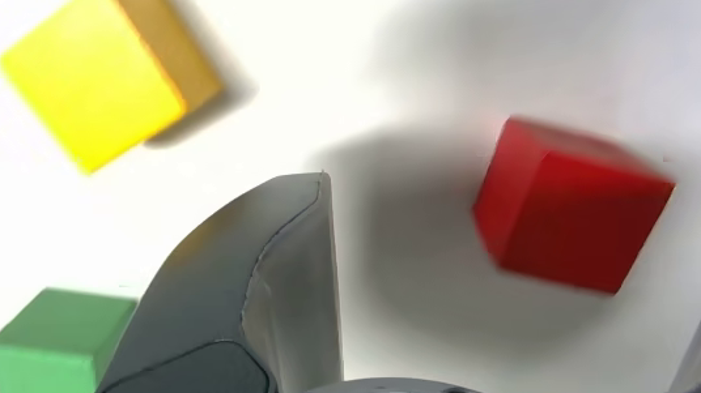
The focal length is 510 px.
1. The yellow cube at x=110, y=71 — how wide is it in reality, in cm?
5.4 centimeters
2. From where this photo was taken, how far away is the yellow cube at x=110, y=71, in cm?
13.8 centimeters
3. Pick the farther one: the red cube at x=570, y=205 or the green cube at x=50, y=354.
the green cube
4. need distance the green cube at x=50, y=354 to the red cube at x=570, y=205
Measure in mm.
182 millimeters
